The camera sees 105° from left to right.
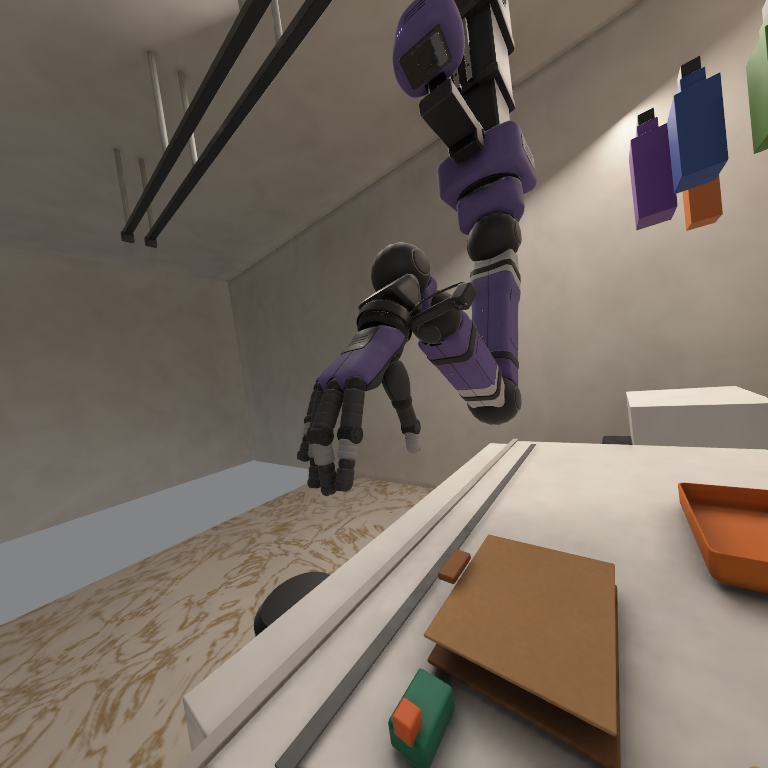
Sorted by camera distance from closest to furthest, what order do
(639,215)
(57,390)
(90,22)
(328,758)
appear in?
(328,758), (639,215), (90,22), (57,390)

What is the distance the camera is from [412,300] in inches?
13.04

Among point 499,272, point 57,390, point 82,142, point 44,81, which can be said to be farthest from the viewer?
point 57,390

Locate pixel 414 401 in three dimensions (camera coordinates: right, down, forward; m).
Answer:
(0.295, 0.169, 2.818)

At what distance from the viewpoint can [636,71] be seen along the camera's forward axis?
165.2 cm

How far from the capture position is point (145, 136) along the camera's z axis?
201.3 cm

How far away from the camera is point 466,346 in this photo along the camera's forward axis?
0.411 meters

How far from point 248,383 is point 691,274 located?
16.554 feet

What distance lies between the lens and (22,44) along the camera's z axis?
1.434 m

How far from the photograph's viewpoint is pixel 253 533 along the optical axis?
7.881 ft

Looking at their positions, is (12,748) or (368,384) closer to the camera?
(368,384)

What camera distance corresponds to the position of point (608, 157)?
1.765m

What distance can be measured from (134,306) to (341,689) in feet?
16.630

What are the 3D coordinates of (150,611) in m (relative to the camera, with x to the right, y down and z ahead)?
(-1.326, 1.292, 1.657)

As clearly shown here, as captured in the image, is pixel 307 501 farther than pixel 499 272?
Yes

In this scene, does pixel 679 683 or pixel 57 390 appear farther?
pixel 57 390

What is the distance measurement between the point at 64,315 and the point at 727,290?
5822 millimetres

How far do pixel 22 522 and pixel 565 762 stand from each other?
4935 millimetres

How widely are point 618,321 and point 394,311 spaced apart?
2.121 meters

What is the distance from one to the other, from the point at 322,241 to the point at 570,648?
3.713 metres

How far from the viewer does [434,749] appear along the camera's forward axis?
8.15 inches

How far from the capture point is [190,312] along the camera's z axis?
440.3cm

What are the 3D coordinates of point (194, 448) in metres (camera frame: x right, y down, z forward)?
(-2.787, 0.948, 4.291)
